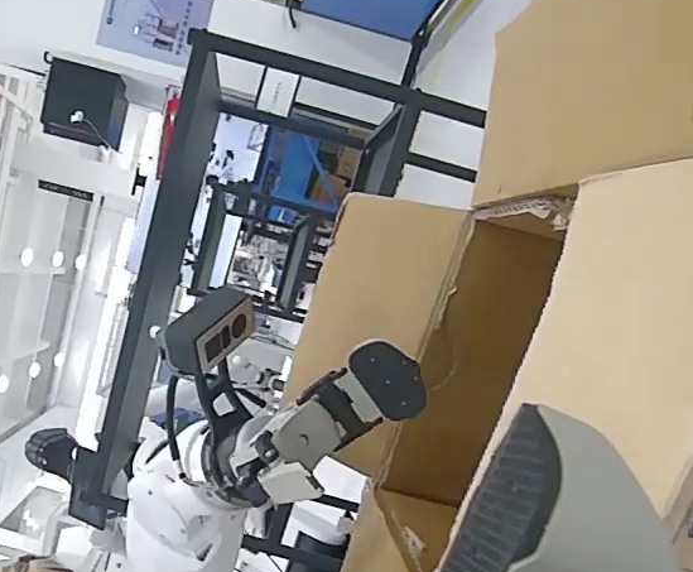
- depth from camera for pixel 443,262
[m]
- 0.506 meters
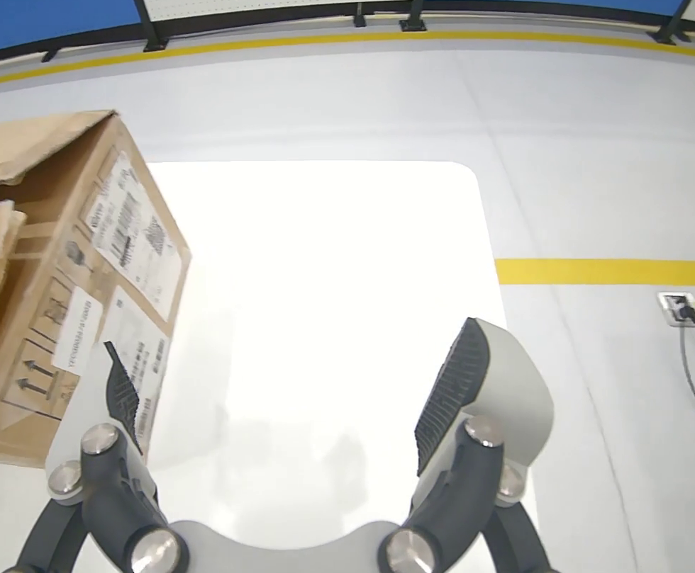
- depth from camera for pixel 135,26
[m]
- 1.846 meters
